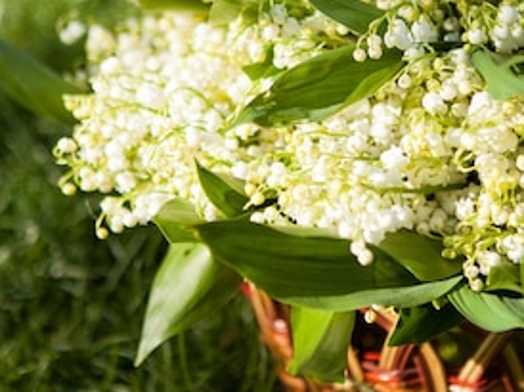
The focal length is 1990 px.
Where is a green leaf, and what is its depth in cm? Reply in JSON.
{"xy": [316, 268], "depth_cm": 86.9}
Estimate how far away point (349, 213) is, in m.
0.85
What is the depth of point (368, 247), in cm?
86.4
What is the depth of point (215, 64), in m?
0.93
